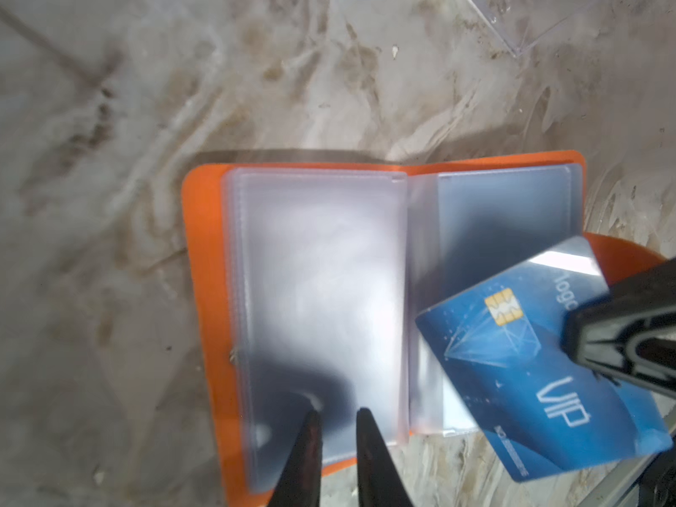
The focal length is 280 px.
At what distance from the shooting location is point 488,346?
9.6 centimetres

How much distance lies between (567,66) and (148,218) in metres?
0.209

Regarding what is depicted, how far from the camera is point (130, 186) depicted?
0.075 m

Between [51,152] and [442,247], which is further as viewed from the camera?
[442,247]

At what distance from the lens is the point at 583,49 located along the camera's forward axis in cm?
16.3

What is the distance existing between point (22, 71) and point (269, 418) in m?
0.101

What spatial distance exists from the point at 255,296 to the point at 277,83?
0.061m

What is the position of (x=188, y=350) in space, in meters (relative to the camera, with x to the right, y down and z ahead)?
(-0.044, 0.027, 0.082)

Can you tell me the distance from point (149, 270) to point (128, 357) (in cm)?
2.3

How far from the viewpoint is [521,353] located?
94 mm

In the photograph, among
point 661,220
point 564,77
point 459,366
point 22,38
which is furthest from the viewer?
point 661,220

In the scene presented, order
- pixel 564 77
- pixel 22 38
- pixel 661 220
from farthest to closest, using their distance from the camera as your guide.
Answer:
pixel 661 220 > pixel 564 77 > pixel 22 38

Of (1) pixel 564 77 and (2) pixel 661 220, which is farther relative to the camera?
(2) pixel 661 220

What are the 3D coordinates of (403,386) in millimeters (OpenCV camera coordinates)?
(25, 47, 105)

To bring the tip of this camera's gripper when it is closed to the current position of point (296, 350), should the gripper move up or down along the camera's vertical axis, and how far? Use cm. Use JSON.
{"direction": "up", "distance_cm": 2.7}

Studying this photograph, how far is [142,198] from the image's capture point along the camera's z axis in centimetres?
7.6

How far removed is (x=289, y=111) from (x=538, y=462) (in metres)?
0.146

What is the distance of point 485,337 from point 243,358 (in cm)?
7.9

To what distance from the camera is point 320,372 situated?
3.62 inches

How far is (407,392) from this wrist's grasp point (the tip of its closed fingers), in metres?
0.032

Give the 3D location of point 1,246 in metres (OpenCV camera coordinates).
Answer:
(-0.076, -0.001, 0.065)

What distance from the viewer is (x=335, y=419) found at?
9.6 cm

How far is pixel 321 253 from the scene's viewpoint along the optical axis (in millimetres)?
89

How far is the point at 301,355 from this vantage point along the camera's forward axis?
8.9 cm

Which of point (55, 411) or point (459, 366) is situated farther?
point (459, 366)

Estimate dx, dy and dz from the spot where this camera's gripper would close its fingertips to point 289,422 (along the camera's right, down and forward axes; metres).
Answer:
(-0.015, -0.004, -0.002)

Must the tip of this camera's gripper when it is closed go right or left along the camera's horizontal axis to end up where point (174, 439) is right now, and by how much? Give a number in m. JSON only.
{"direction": "left", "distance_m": 0.047}
